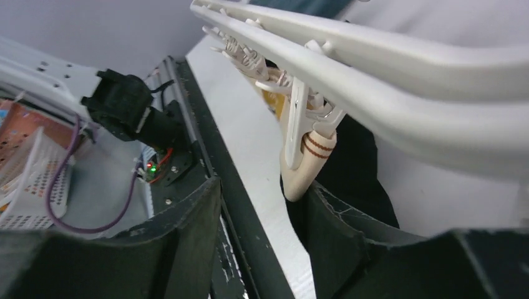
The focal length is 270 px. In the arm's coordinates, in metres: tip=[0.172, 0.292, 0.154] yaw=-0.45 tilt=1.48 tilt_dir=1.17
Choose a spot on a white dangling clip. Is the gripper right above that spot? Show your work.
White dangling clip: at (304, 128)
Going straight down, the gripper lands at: (344, 240)
Error right in the image ≈ 0.043 m, after correcting for the viewing angle (in raw pixels, the point is left of the landing spot)
Error up in the image ≈ -0.004 m
Image right, in the arm's axes = (cos(yaw), sin(yaw)) = (cos(-0.45), sin(-0.45)) = (0.900, -0.435)
Image up, in the arm's axes = (-sin(yaw), cos(yaw)) = (0.435, 0.900)
Move = error right × image right + error up × image up = 0.043 × (0.900, -0.435) + (-0.004) × (0.435, 0.900) = (0.037, -0.022) m
Goal = tip + move = (0.172, 0.292) + (0.037, -0.022) = (0.209, 0.270) m
Length of the move = √(0.037² + (-0.022)²) = 0.043 m
Lined up (within 0.02 m)? 0.043 ≥ 0.02, so no
